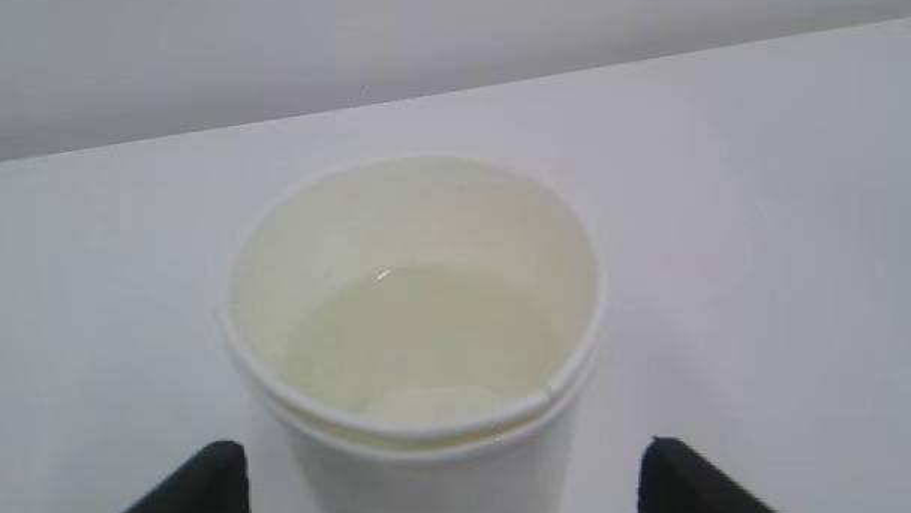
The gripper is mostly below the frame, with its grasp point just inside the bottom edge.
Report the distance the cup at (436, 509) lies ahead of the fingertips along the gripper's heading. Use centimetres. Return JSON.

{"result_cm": 0.5}

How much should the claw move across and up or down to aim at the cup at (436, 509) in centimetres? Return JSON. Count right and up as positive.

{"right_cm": -0.1, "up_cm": -0.7}

